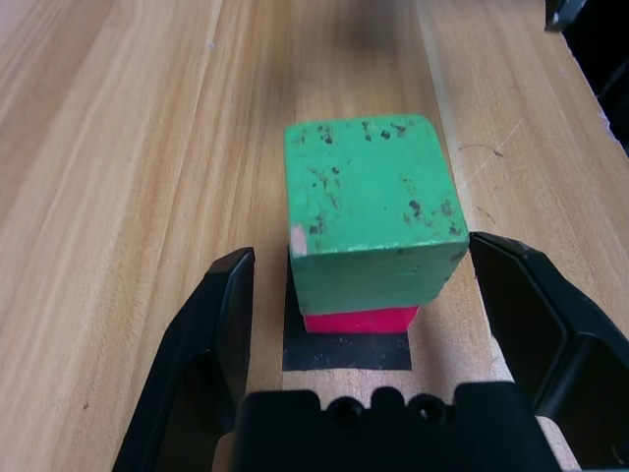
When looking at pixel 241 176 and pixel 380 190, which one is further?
pixel 241 176

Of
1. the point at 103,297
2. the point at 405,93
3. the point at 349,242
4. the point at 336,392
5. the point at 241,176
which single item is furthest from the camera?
the point at 405,93

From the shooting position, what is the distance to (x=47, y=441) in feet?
0.449

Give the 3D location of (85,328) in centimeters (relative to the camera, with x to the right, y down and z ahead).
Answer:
(-9.4, 3.7, 15.8)

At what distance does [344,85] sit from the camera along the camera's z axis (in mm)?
232

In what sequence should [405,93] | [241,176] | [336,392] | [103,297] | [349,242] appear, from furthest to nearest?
1. [405,93]
2. [241,176]
3. [103,297]
4. [336,392]
5. [349,242]

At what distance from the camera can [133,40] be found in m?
0.256

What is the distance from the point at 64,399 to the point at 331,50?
9.23 inches

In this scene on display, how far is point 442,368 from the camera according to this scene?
0.487 ft

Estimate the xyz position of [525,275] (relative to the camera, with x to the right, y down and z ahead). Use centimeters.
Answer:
(5.0, 0.9, 9.2)

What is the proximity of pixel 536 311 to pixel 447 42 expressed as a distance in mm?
222

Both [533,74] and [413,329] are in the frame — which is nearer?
[413,329]

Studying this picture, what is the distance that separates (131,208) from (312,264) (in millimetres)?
134

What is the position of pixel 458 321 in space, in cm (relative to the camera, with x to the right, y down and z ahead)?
(5.9, 3.4, 15.8)

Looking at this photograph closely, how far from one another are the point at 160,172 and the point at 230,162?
3.6 cm

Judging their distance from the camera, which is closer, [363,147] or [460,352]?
[363,147]

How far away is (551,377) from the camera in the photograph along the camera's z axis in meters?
0.081

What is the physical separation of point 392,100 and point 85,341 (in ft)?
0.643

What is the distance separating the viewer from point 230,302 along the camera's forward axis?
9.3cm

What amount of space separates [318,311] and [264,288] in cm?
5.6

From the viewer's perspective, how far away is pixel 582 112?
21.7cm

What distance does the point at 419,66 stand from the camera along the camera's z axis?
240mm

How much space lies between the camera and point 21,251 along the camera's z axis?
17.7 centimetres
